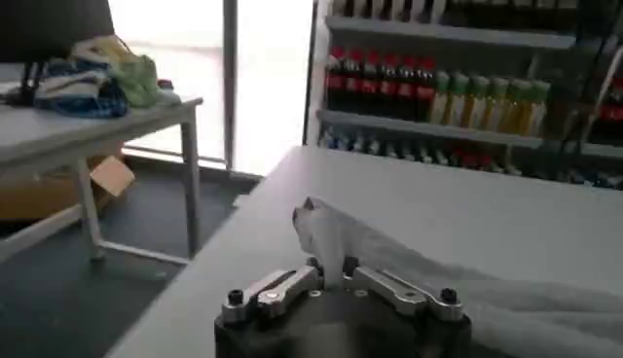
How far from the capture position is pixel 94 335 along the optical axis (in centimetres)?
111.3

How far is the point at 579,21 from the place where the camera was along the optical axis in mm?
1129

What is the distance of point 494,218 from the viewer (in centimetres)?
42.5

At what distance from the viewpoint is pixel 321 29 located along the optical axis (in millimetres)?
1285

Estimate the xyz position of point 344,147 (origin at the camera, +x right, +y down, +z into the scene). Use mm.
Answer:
(139, -158, 1419)

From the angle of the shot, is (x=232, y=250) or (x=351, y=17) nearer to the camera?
(x=232, y=250)

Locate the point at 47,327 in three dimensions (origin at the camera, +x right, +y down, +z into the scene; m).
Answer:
(-0.937, 0.509, 1.127)

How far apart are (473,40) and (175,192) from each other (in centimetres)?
186.4

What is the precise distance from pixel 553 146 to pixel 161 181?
224.1 cm

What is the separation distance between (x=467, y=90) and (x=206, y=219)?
1.468 m

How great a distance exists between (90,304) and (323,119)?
3.881 feet

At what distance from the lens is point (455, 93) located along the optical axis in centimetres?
126.1

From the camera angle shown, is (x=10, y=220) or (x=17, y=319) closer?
(x=17, y=319)

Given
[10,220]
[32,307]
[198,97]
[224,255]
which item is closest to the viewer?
[224,255]

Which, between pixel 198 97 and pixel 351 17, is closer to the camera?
pixel 198 97

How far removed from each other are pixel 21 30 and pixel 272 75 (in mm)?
1333

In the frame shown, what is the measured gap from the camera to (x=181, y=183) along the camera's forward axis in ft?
7.350

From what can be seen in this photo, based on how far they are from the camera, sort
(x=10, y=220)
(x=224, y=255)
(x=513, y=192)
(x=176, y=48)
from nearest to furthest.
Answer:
(x=224, y=255) → (x=513, y=192) → (x=10, y=220) → (x=176, y=48)

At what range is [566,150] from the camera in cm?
114.9

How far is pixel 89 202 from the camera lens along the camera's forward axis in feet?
4.357

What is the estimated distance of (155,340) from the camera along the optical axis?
21.2 centimetres

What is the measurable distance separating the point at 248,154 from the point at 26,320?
1376 millimetres

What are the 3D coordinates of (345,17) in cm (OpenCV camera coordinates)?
(12.7, -64.5, 124.8)
